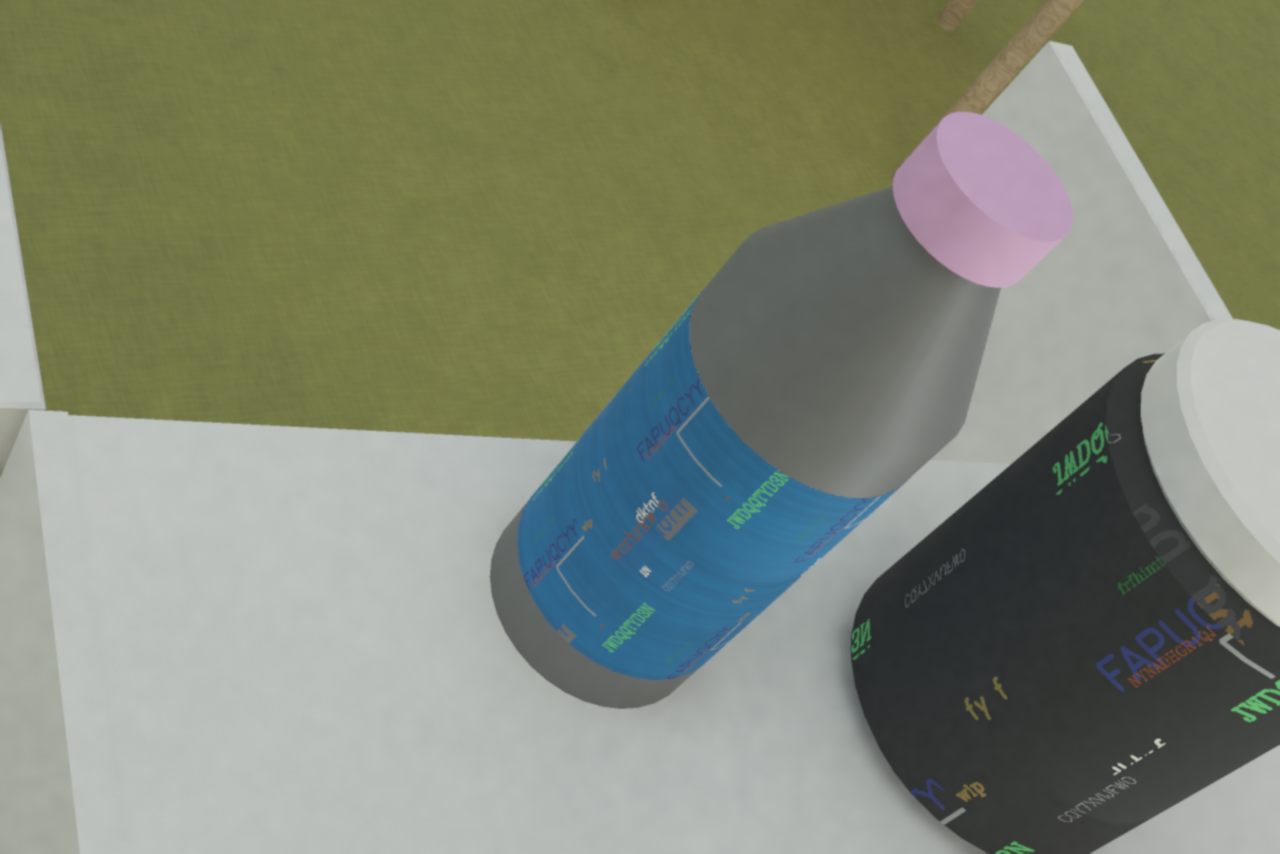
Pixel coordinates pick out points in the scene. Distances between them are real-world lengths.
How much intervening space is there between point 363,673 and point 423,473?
0.058 meters

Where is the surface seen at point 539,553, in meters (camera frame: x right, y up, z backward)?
(-0.022, -0.028, -0.364)

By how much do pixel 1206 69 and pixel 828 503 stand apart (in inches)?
91.21

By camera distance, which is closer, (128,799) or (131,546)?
(128,799)

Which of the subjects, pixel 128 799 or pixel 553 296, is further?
pixel 553 296

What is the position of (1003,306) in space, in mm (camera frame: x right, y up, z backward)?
(158, 53, -718)

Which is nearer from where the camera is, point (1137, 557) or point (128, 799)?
point (128, 799)

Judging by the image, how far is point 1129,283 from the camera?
26.10 inches

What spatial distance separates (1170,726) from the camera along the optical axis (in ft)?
1.175

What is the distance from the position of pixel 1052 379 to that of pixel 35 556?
0.467 m

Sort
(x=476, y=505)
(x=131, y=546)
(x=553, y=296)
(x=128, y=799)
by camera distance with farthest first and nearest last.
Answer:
(x=553, y=296), (x=476, y=505), (x=131, y=546), (x=128, y=799)

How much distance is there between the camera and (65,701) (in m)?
0.316

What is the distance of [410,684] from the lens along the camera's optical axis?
0.357m

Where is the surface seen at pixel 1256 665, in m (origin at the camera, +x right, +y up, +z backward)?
(0.127, -0.049, -0.339)

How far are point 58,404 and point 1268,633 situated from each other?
945 millimetres

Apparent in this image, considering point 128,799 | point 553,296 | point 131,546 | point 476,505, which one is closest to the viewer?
point 128,799

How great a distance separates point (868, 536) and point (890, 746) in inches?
2.88

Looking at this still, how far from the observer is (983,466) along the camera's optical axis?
1.654 ft

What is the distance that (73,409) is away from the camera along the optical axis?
3.692ft

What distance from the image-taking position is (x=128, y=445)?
0.356 meters

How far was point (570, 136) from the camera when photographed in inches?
61.99

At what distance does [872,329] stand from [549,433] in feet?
3.429

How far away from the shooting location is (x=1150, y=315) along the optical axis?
65.4 centimetres
